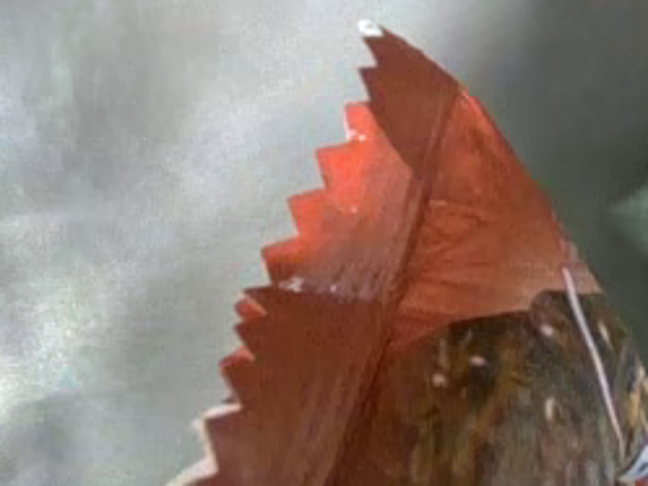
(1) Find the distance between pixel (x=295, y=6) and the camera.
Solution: 12.9 centimeters.
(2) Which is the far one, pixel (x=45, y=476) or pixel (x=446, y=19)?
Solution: Pixel (x=45, y=476).
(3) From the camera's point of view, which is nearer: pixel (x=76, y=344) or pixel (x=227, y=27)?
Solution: Pixel (x=227, y=27).
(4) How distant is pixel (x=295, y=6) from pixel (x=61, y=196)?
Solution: 4.8 centimeters.
